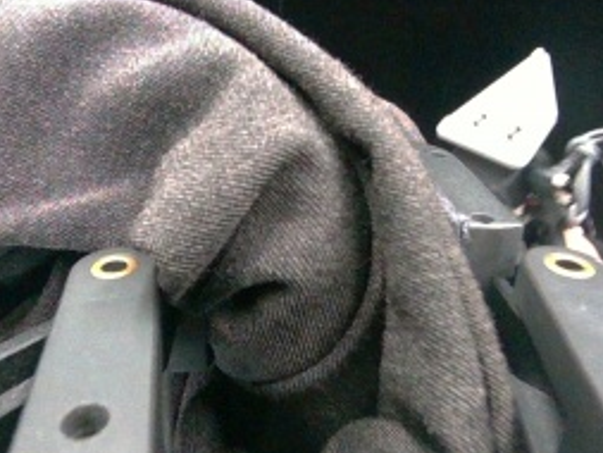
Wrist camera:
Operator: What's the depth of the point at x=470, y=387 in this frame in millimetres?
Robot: 70 mm
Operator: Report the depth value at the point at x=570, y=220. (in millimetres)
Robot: 293 mm
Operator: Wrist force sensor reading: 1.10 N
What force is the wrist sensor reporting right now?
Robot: 1.10 N
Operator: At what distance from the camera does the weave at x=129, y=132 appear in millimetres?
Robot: 76 mm
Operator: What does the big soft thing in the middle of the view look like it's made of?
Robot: It looks like a woven fabric with a fine diagonal texture.
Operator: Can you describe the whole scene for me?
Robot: A folded, greyish-brown piece of fabric fills much of the view, bunched up around and between dark grey gripper parts with brass-coloured rings in their holes. At the upper right there is a pale angular plate with two small dark marks, next to some blurry mechanical parts. The background behind it is very dark.
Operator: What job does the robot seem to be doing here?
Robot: Handling a piece of cloth
